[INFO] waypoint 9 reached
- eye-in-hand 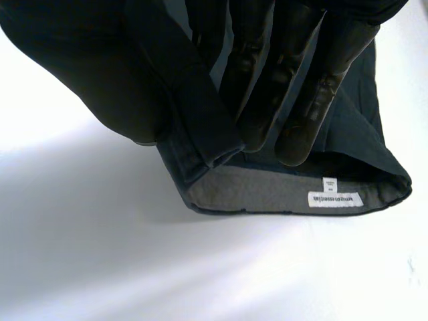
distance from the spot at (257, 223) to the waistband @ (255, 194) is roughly 3 cm
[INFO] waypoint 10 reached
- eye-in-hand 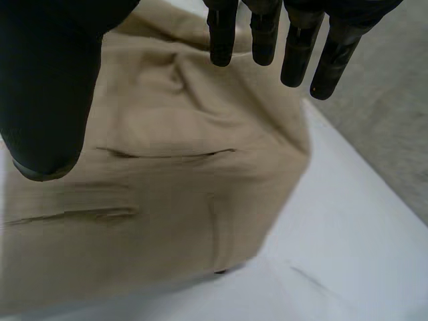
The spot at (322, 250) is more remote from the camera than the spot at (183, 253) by 9 cm.
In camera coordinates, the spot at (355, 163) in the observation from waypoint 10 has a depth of 59 cm.
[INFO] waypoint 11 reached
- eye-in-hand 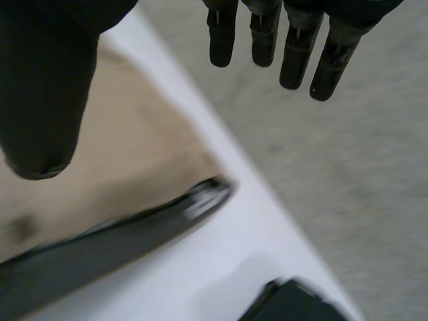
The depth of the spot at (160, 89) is 55 cm.
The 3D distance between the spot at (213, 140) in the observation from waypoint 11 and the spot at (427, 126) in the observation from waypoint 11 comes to 41 cm.
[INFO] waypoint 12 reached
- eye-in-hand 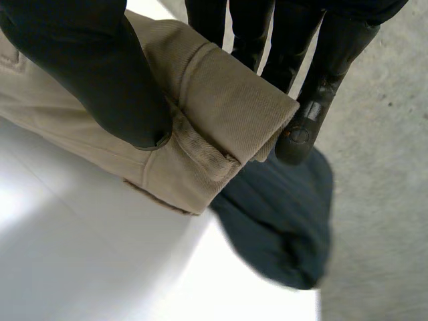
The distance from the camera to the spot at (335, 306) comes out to 84 cm.
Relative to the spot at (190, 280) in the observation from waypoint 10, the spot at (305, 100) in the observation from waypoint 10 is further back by 57 cm.
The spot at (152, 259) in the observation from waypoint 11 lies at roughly 29 cm from the camera.
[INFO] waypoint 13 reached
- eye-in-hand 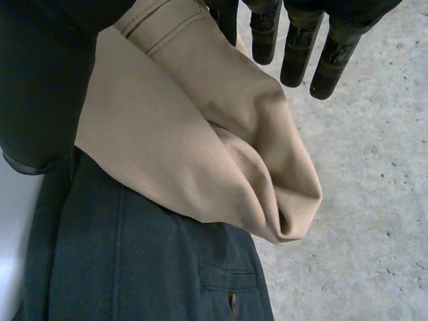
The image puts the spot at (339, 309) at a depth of 43 cm.
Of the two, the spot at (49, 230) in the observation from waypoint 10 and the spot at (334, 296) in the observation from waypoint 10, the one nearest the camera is the spot at (49, 230) in the observation from waypoint 10.
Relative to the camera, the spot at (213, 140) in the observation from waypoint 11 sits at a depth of 58 cm.
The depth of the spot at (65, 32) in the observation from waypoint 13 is 6 cm.
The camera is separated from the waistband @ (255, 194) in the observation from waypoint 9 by 25 cm.
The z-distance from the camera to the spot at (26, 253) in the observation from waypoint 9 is 18 cm.
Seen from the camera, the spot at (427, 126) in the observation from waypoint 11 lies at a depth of 48 cm.
